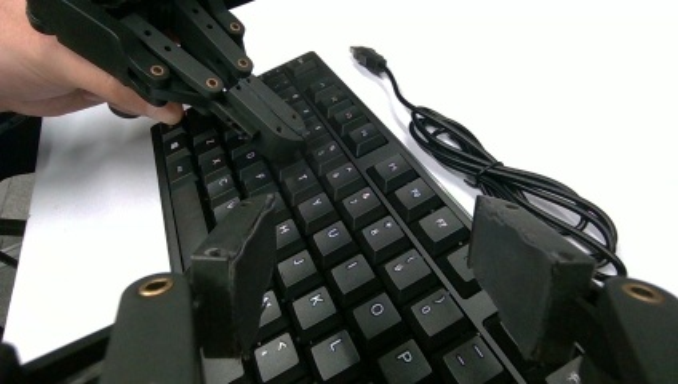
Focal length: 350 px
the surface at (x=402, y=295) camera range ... 128 mm
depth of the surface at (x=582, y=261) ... 63 mm
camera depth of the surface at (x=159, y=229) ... 198 mm
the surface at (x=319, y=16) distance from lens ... 330 mm
